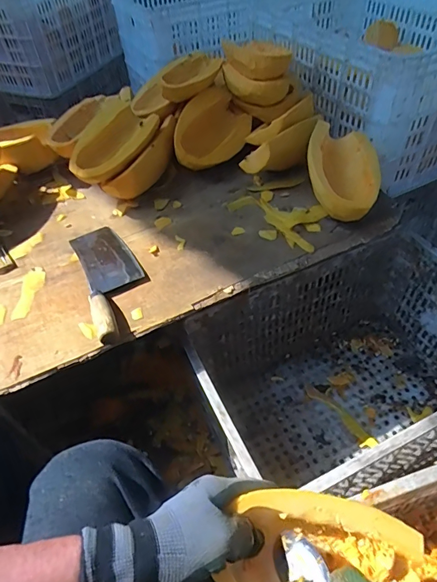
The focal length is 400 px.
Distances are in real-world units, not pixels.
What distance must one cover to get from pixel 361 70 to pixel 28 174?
64.8 cm

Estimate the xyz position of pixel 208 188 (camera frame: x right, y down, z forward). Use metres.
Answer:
(-0.018, -0.195, 0.757)

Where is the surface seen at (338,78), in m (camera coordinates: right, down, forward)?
(0.224, -0.395, 0.744)

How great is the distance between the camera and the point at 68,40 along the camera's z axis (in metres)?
1.067

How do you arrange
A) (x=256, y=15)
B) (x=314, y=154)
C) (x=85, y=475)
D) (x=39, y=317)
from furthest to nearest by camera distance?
(x=256, y=15) → (x=314, y=154) → (x=39, y=317) → (x=85, y=475)

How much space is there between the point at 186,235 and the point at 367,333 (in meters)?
0.501

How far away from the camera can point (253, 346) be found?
82.0cm

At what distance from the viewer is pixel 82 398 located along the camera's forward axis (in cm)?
80.7

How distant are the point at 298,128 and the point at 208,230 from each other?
240 millimetres

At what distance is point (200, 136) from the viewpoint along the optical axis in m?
0.744

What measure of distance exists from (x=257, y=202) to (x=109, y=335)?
35.8 cm

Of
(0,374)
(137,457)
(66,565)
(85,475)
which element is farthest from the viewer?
(0,374)

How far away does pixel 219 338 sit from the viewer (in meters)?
0.762

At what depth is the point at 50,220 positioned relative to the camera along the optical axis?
0.729m

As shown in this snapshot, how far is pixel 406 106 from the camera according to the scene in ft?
2.248

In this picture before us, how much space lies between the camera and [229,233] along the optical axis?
2.244 feet

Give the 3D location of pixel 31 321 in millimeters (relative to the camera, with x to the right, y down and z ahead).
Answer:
(-275, 44, 588)

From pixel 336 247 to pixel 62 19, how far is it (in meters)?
0.909

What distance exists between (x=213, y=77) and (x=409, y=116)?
1.221 ft

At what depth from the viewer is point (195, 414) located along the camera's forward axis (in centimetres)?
83.3

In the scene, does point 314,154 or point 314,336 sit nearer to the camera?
point 314,154

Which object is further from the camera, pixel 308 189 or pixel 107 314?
pixel 308 189

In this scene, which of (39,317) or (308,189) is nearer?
(39,317)
